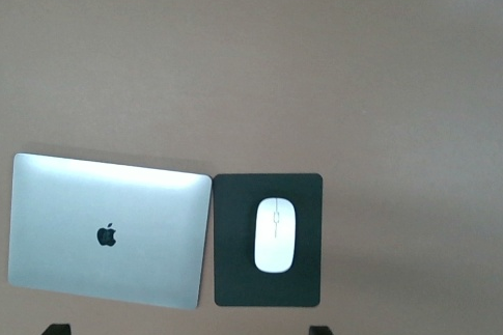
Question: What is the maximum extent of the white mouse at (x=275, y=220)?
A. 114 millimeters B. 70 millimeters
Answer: A

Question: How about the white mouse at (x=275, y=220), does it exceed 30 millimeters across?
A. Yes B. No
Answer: A

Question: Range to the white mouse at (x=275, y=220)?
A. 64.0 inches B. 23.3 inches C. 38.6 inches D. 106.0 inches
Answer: B

